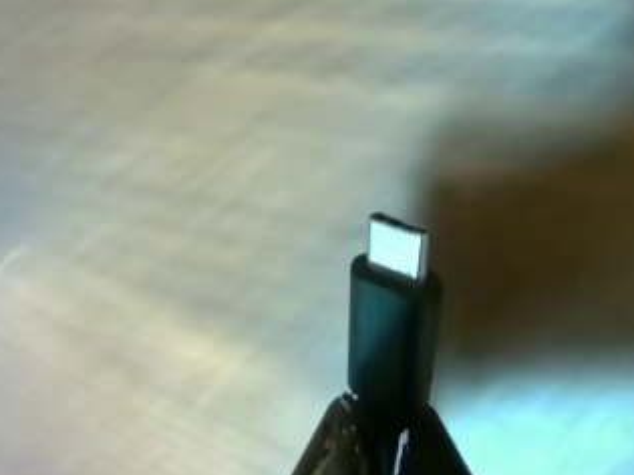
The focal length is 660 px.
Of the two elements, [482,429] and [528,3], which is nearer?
[528,3]

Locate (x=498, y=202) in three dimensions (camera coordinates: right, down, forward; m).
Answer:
(0.025, -0.005, 0.087)

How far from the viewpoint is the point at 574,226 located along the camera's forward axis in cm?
8.3

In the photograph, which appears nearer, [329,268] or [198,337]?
[329,268]

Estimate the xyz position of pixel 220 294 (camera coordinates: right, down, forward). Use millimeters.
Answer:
(-17, 10, 122)

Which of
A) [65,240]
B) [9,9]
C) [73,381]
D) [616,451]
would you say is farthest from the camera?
[73,381]

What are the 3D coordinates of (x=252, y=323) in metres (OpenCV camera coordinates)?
(-0.011, 0.015, 0.121)

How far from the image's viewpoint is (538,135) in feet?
0.262

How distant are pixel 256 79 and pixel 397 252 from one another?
0.035 m

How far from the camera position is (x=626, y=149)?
75 millimetres

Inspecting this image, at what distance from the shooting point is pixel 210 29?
0.098 meters

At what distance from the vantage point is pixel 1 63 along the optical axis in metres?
0.124

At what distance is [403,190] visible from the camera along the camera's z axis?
0.093m

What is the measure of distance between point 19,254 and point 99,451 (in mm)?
53

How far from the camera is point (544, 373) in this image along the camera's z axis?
0.311 feet

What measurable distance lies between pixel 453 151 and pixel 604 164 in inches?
0.78

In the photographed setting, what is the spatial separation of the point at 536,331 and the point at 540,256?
12mm

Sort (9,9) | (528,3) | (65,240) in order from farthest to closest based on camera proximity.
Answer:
(65,240) > (9,9) > (528,3)

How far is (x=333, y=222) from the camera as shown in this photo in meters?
0.102

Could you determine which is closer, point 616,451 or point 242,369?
point 616,451

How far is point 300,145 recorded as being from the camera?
0.324 feet

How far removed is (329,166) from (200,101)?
0.024 m
